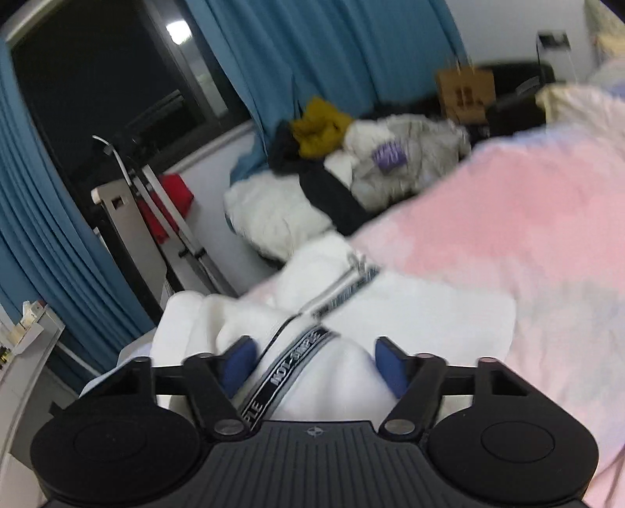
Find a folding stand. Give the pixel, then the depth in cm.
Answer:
(129, 218), 70.7 cm

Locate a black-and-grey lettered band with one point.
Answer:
(296,363)

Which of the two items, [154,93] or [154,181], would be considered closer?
[154,181]

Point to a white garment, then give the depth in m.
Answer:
[390, 308], 0.268 m

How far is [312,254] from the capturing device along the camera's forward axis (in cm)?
33.7

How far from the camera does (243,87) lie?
990mm

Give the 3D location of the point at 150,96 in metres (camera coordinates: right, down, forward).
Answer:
(-0.817, -0.883, 1.097)

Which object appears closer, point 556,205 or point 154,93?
point 556,205

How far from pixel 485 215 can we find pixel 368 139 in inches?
25.63

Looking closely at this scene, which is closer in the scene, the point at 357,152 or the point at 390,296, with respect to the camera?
the point at 390,296

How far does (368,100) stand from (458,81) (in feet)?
1.570

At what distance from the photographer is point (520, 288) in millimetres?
222

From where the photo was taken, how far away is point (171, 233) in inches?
43.34

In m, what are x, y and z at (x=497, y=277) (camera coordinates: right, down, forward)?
(0.174, 0.004, 0.238)

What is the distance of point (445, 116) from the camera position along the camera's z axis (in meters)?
1.247

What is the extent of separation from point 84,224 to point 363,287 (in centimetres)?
145.2

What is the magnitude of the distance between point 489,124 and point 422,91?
2.319 feet

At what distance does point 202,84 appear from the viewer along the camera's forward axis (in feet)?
3.817

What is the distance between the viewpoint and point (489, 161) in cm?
36.3

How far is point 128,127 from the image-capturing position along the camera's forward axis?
1.120m
